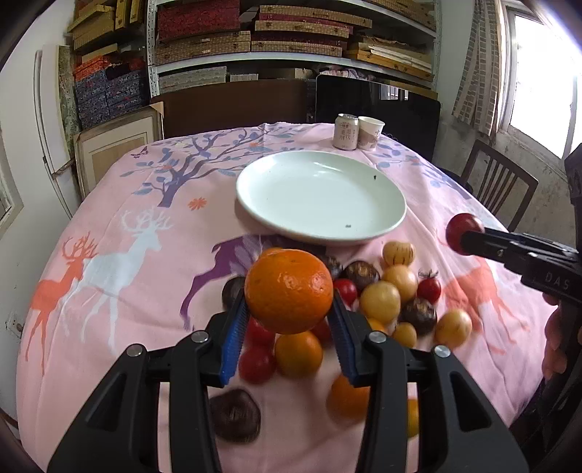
Operator: Which object has the greater depth, pixel (205, 259) or the dark red plum seen at (459, 230)? Reply in plain English.
Robot: Probably pixel (205, 259).
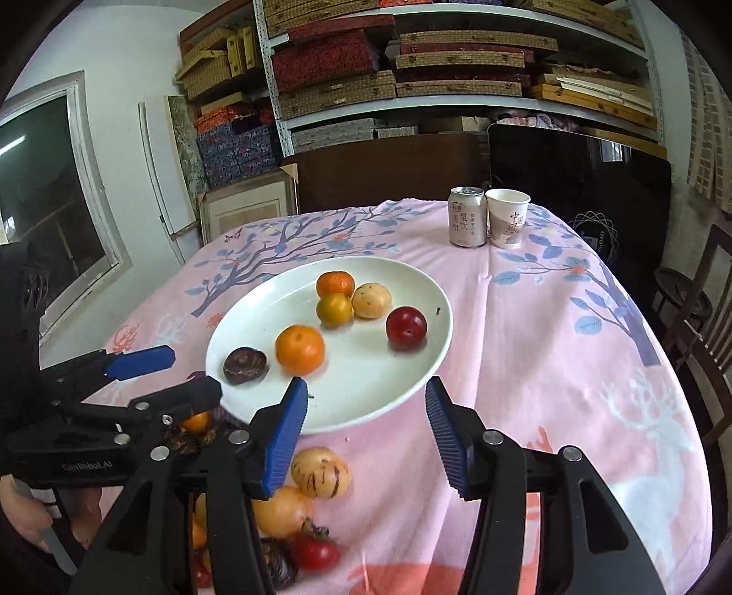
Operator: Which object has the greater depth, the red plum seen at (406, 327) or the yellow speckled fruit seen at (372, 300)? Reply in plain English.
Robot: Probably the yellow speckled fruit.
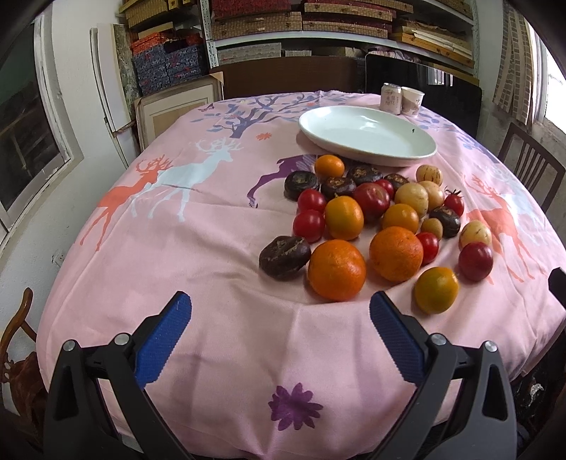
Operator: Which object has the greater depth, the pink deer-print tablecloth seen at (198, 248) or the empty white plate seen at (368, 136)? Reply in plain English.
Robot: Probably the empty white plate.
